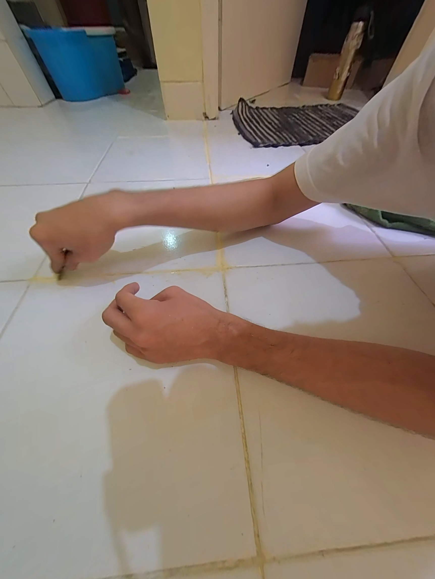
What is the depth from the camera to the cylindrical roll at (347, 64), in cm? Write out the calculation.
Edges: (361, 20), (331, 100)
True size parallel to the image plane ≈ 37.7 cm
Apparent size = √((361 − 331)² + (100 − 20)²) = 85 px
Focal length ≈ 190 px
Distance = focal length × true size / apparent size = 190 × 37.7 / 85 = 84.3 cm
